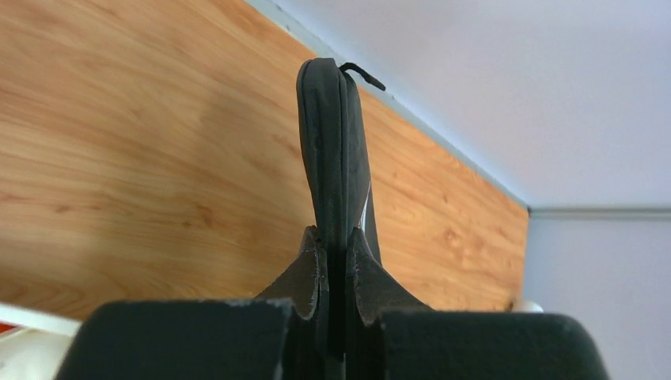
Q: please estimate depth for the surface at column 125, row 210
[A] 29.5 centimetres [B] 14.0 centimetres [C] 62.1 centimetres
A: A
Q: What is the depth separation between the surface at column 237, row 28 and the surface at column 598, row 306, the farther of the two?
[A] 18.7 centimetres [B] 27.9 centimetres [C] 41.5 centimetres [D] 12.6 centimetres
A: C
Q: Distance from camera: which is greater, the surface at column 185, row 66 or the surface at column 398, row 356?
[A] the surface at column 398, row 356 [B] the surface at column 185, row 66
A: B
